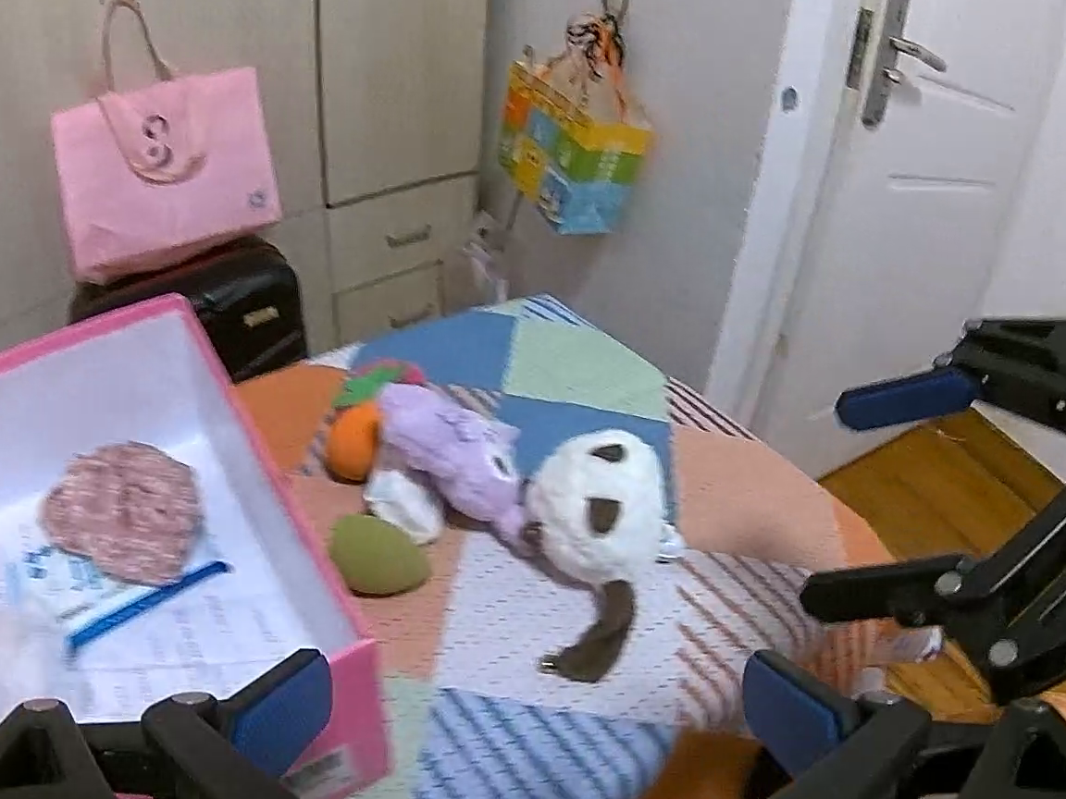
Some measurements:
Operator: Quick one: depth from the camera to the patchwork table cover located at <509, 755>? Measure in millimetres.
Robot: approximately 304 millimetres
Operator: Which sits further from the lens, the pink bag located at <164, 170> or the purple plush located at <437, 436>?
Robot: the pink bag
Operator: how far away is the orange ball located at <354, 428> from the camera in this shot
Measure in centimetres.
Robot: approximately 40.7 centimetres
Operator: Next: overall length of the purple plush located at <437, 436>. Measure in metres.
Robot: approximately 0.095 metres
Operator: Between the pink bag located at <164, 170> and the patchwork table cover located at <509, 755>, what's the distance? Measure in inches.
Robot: approximately 35.8 inches
